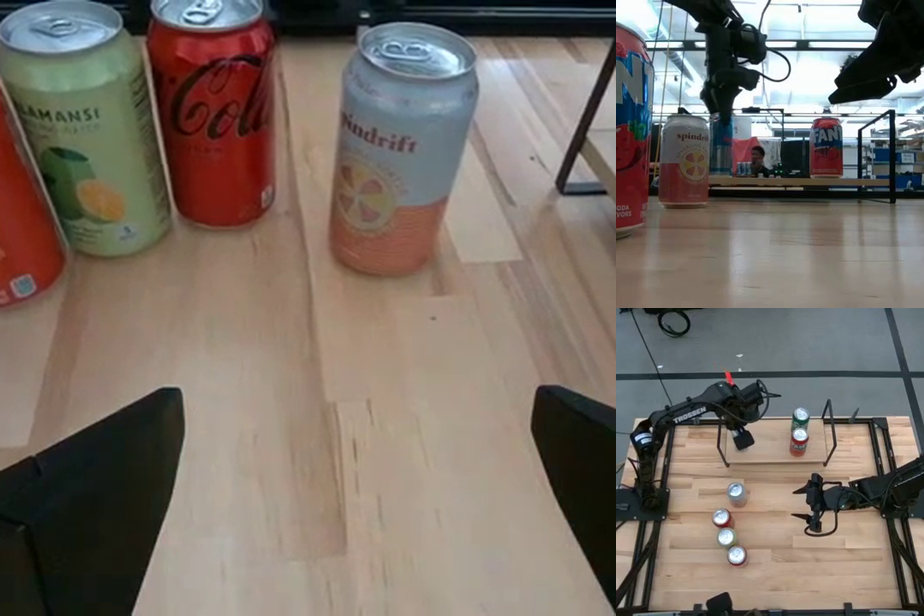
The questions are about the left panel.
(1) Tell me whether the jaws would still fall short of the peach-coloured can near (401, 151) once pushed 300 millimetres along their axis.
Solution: no
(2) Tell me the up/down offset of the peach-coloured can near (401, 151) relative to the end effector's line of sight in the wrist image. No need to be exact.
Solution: up 35 millimetres
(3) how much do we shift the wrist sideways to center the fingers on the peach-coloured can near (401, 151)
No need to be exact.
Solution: right 31 millimetres
